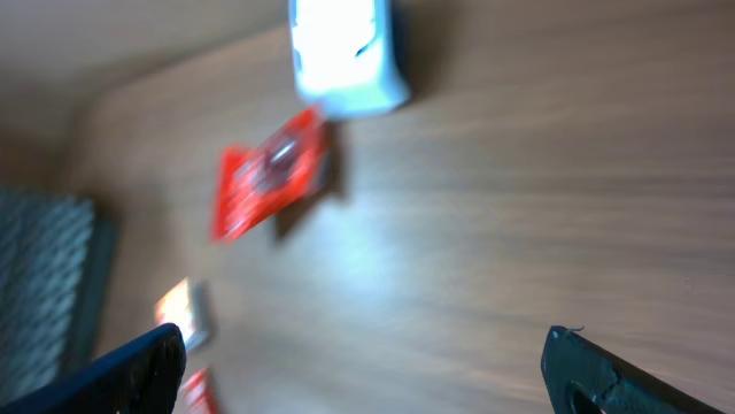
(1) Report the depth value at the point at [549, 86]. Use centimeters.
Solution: 29.4 centimeters
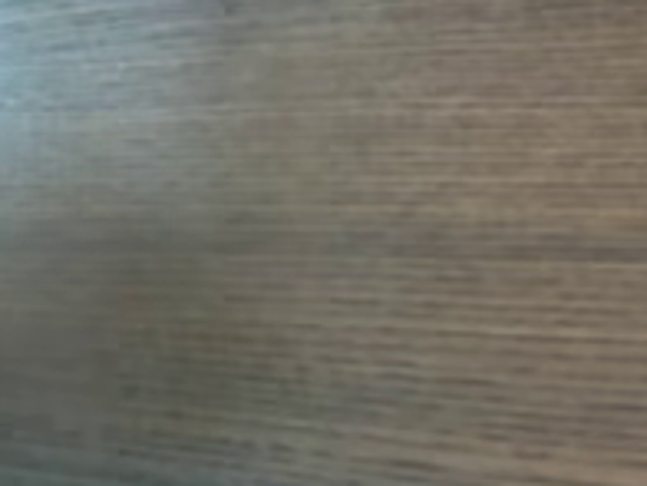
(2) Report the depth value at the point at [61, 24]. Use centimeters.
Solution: 25.7 centimeters
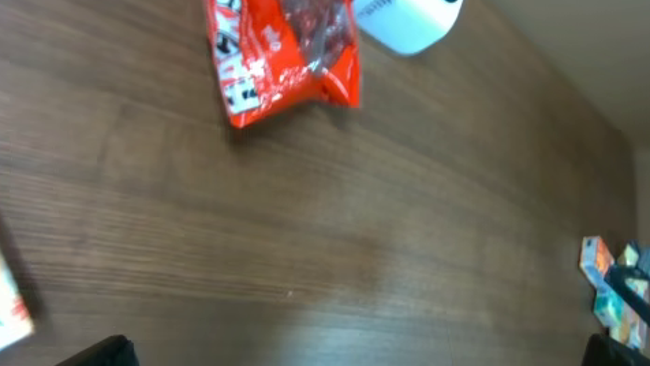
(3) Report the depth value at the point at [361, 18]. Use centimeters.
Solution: 37.6 centimeters
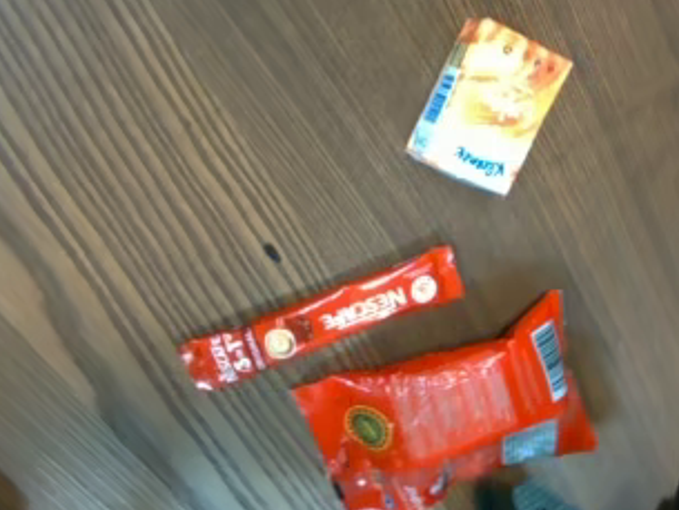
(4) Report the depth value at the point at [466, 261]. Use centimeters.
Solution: 41.1 centimeters
